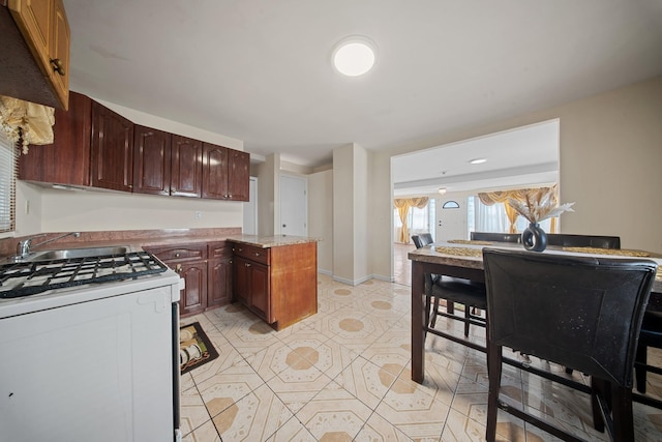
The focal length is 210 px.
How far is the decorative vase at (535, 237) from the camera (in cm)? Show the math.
Opposite edges: (534, 223), (534, 251)
Real size ≈ 18.9 cm
Size in the image = 251 - 223 = 28 px
Distance from the camera = focal length · real size / size in the image = 210 · 18.9 / 28 = 141.7 cm
